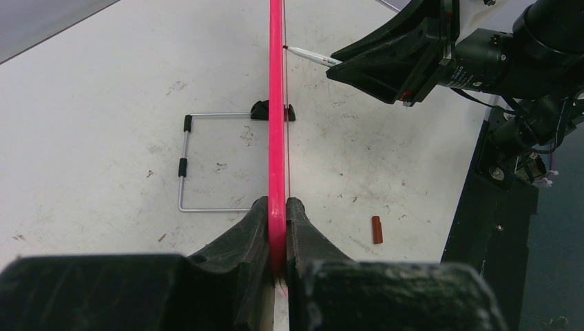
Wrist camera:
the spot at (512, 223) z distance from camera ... 0.50 meters
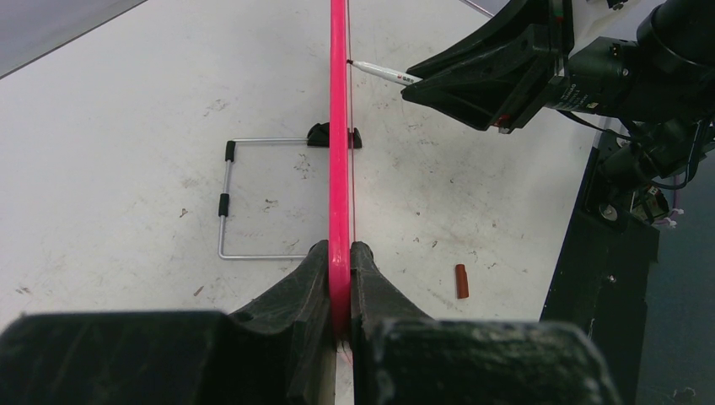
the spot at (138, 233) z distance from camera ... 0.39 meters
